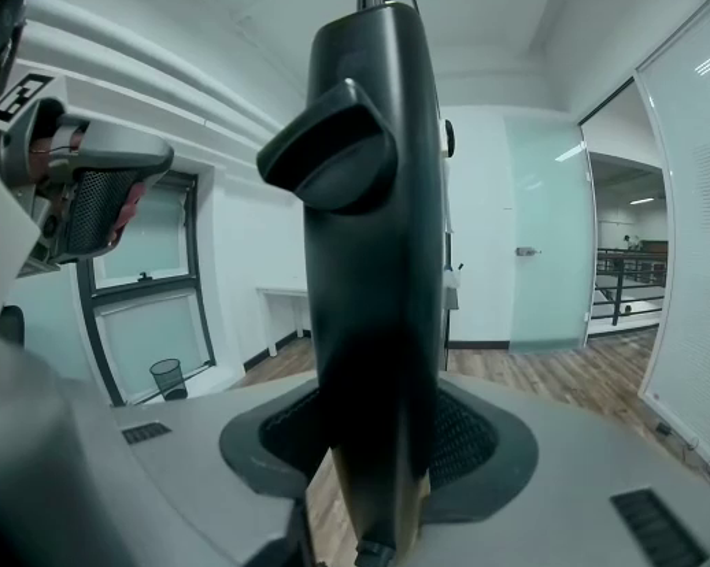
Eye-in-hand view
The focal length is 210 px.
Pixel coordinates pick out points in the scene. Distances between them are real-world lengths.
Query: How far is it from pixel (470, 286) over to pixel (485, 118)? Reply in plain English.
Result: That's roughly 1.69 metres.
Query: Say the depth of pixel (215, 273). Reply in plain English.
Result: Depth: 1.51 metres.
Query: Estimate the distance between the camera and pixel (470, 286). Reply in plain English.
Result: Roughly 1.79 metres.
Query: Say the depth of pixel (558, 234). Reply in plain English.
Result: That's 1.36 metres.
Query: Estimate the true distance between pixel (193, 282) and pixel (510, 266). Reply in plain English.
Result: Roughly 2.84 metres.
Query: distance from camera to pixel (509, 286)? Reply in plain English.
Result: Pixel (509, 286) sits about 1.64 metres away.
